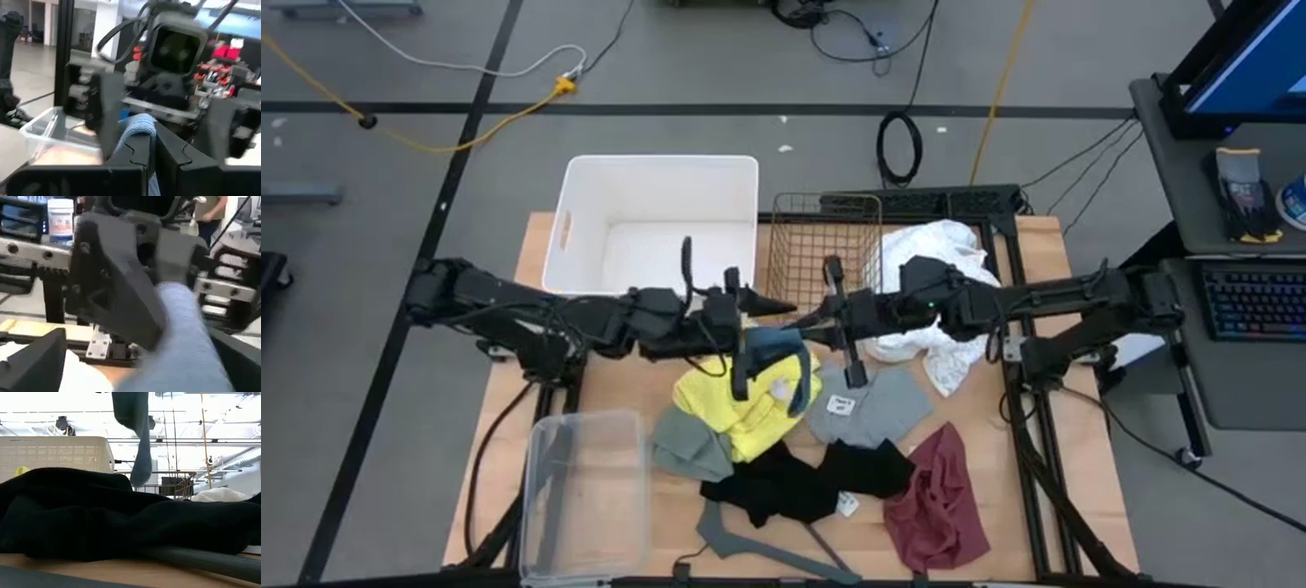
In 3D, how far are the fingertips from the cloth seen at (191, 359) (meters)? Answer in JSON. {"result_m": 0.038}
